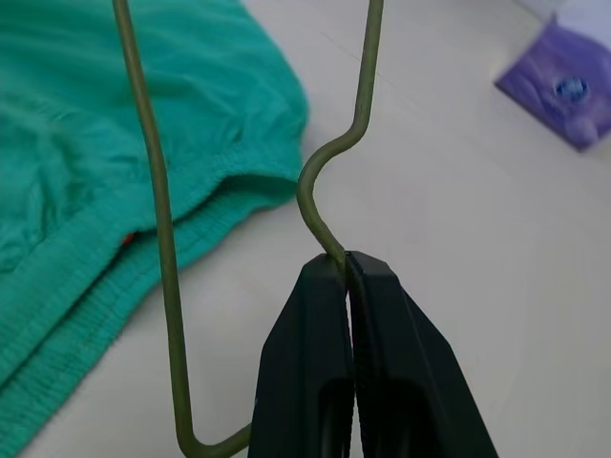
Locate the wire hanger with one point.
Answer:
[161,201]

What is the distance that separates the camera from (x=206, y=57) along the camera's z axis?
21.7cm

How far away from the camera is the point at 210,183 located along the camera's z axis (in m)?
0.172

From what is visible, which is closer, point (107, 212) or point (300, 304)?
point (300, 304)

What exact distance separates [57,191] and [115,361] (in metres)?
0.073

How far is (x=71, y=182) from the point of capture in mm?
155

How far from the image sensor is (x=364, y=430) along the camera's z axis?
0.069 m

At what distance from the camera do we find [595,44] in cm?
33.9

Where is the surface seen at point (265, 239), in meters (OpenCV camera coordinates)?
(-0.018, 0.005, 0.194)

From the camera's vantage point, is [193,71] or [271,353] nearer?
[271,353]

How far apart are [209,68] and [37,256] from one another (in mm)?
134

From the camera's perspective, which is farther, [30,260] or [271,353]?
[30,260]

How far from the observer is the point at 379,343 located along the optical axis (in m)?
0.064

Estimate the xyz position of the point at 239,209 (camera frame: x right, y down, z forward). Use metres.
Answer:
(-0.030, -0.010, 0.184)

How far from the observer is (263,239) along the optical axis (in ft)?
0.635

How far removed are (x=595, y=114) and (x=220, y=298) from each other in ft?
1.306

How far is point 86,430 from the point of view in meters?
0.134

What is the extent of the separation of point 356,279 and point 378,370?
2.3cm
